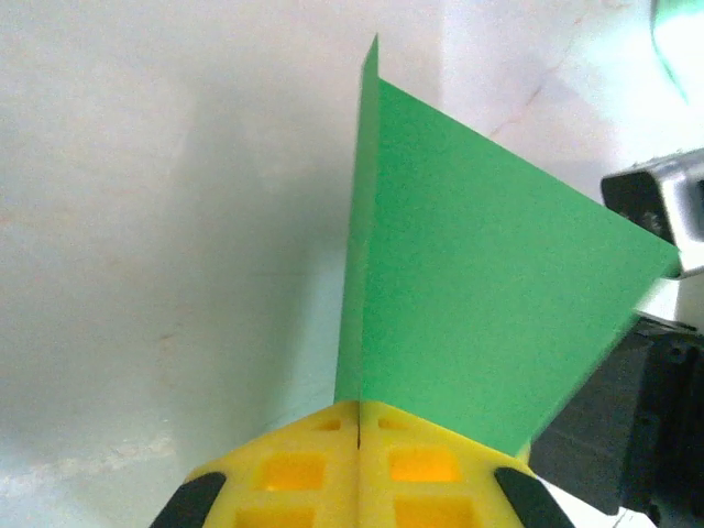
point column 64, row 199 z-depth (m) = 0.087
point column 255, row 452 distance to camera (m) = 0.069
distance point column 630, row 436 to point column 243, row 422 (m) = 0.124
